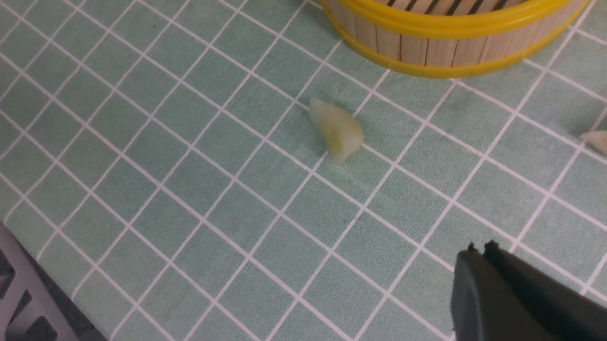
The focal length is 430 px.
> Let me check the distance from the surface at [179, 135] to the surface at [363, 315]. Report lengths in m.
0.206
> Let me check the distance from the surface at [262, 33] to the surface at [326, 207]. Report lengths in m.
0.163
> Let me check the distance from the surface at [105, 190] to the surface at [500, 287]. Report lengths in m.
0.344
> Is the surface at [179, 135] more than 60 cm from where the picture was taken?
no
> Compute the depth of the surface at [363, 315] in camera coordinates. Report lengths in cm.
29.3
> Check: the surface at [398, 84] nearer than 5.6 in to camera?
no
